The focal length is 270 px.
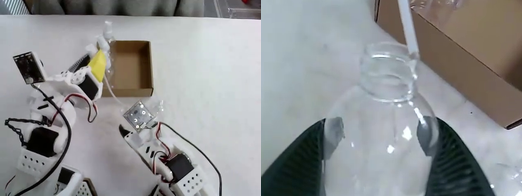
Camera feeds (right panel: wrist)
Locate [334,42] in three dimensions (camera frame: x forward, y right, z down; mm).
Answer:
(267, -57, -55)

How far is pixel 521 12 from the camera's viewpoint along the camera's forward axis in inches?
12.71

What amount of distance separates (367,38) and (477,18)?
0.127 metres

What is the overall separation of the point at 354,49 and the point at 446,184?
19.9 centimetres

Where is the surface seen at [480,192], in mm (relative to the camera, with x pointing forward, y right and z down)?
(88, 28, 30)

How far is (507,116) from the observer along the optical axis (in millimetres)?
241

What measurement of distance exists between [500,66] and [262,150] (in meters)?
0.237

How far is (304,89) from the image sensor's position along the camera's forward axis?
241 mm

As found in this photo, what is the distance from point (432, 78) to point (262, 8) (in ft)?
0.603

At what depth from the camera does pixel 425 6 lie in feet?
0.984

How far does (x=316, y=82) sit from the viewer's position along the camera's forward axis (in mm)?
245

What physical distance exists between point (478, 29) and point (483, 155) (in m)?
0.140

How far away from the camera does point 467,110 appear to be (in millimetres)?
259

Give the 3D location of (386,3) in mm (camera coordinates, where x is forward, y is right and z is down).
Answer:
(257, -5, -89)

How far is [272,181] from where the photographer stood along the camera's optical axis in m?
0.088

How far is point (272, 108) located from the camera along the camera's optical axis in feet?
0.752

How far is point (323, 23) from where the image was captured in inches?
10.75

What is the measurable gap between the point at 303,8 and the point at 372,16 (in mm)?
72
